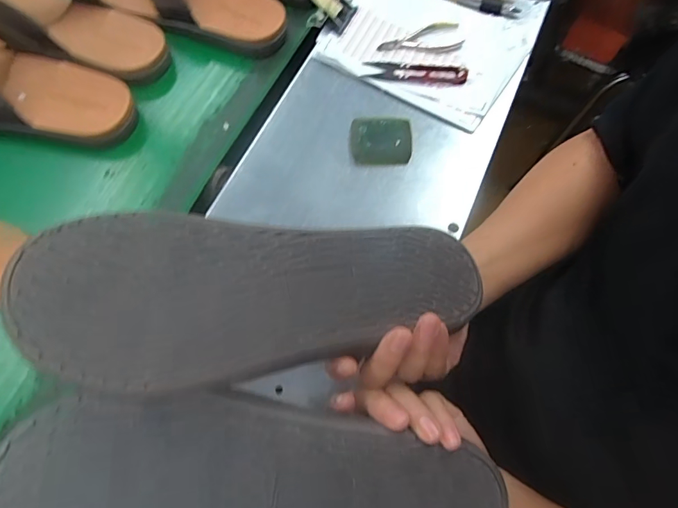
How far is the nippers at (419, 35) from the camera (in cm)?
51.3
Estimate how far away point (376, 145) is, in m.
0.458
